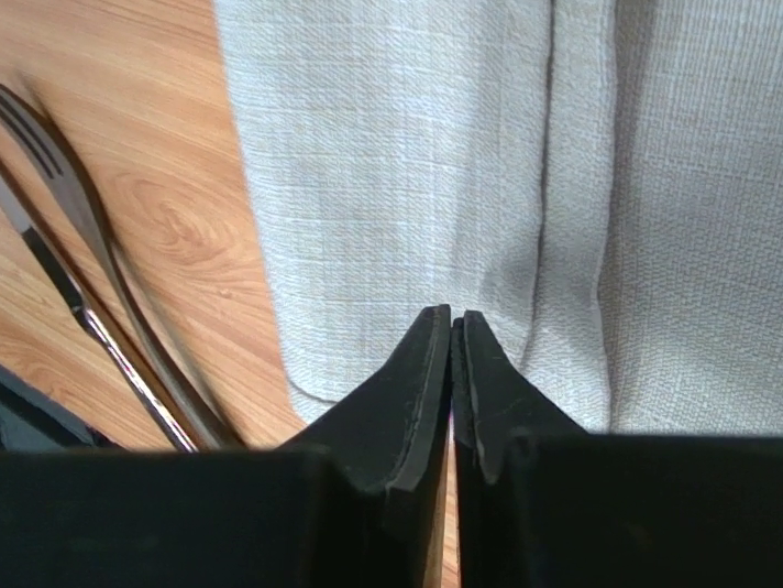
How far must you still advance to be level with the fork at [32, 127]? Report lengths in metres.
0.097 metres
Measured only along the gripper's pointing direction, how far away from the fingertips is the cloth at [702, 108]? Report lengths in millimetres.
11 millimetres
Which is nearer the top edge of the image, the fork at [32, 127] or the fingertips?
the fork at [32, 127]
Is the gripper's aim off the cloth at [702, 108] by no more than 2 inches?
no
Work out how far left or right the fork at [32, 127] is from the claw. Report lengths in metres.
0.139 metres left
